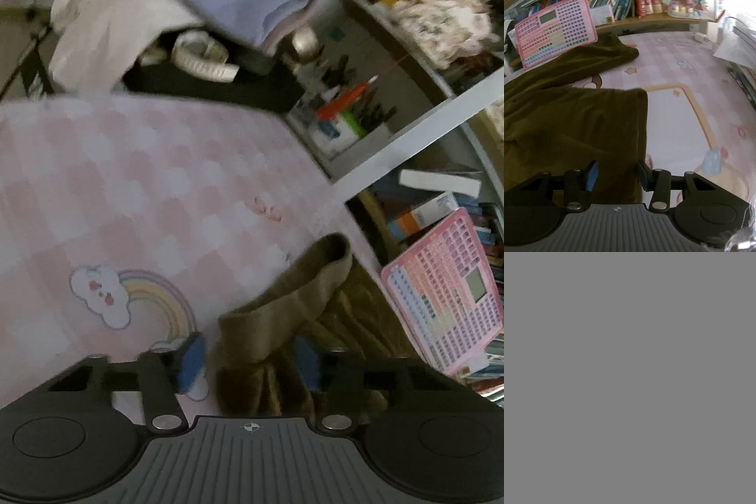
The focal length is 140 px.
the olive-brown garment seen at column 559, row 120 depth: 0.214 m.
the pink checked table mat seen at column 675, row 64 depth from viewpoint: 0.289 m.
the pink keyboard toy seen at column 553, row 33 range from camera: 0.387 m.
